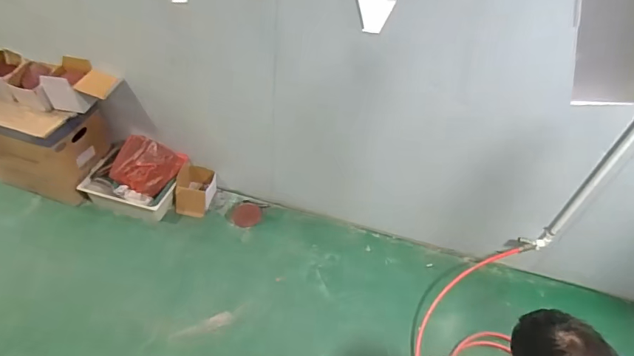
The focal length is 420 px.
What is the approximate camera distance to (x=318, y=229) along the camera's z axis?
174.8 cm

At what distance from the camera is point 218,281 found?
1568 mm

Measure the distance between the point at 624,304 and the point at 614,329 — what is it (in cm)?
10.8

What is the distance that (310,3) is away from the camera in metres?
1.485

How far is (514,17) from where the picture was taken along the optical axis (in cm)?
131.0

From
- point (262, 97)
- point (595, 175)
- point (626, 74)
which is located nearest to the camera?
point (626, 74)

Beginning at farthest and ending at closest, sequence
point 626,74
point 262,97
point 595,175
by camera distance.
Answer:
point 262,97, point 595,175, point 626,74

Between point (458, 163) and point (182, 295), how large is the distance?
115.1cm

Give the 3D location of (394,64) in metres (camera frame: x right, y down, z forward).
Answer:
(0.291, -0.423, 1.562)

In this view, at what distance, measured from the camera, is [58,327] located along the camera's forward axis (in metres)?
1.412

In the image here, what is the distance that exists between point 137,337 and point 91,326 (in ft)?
0.542

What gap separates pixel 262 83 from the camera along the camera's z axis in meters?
1.679

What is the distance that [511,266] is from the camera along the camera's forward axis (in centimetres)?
166.3

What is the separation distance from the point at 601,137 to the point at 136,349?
161.8 centimetres

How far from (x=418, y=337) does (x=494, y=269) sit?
46.8 cm

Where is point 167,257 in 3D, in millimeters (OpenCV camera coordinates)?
(-589, 312, 1647)

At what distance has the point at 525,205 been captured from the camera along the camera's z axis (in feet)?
4.995

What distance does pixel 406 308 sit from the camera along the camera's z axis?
1.561 m

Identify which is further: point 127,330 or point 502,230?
point 502,230

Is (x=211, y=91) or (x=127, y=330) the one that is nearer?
(x=127, y=330)

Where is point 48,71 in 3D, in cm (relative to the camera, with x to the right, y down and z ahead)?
(-101.8, -40.5, 158.7)

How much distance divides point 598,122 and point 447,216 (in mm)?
632

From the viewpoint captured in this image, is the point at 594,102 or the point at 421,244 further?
the point at 421,244
